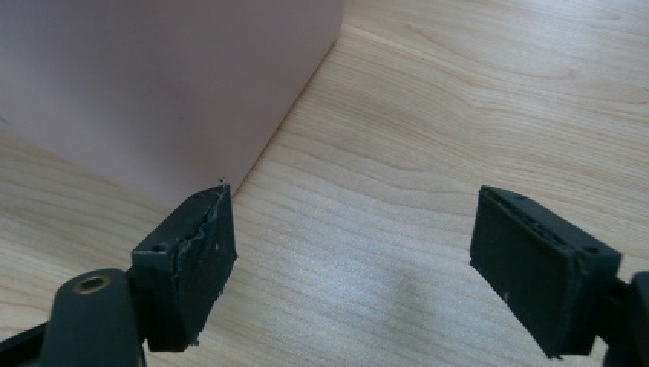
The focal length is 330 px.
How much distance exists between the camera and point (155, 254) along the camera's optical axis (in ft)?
0.200

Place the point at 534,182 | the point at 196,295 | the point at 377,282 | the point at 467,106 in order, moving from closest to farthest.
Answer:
1. the point at 196,295
2. the point at 377,282
3. the point at 534,182
4. the point at 467,106

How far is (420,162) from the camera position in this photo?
0.155m

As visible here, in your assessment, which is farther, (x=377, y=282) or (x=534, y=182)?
(x=534, y=182)

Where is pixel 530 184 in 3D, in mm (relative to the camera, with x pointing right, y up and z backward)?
(94, -1, -150)

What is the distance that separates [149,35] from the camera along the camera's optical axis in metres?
0.070

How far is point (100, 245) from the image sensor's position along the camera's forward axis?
135 millimetres

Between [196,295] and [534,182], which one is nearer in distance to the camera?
[196,295]

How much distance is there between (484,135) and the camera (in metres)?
0.163

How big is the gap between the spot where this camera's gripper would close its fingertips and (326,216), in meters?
0.032

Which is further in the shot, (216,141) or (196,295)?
(216,141)

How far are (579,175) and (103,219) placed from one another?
0.213 metres

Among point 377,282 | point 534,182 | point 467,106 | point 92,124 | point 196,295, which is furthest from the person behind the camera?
point 467,106

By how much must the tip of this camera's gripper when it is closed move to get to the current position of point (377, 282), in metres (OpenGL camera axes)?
(0.012, -0.032, -0.017)

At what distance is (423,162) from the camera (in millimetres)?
155

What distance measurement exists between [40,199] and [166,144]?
0.277 ft

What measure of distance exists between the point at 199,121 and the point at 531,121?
0.515 ft

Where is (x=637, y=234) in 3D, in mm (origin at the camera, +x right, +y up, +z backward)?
(133, -22, -140)

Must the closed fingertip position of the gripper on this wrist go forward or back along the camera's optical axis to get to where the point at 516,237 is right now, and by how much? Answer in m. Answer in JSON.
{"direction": "back", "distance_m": 0.035}

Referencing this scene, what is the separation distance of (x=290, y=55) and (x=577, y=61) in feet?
0.536

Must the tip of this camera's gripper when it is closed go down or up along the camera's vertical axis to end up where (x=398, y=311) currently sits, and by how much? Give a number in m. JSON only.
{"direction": "down", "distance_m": 0.042}

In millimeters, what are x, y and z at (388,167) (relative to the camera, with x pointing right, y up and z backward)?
(30, 7, -154)

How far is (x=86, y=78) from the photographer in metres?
0.074

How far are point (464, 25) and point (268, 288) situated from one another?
0.187 meters

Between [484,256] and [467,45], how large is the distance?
0.482 feet

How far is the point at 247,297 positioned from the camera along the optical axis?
0.127 meters

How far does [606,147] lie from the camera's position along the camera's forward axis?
16.0 cm
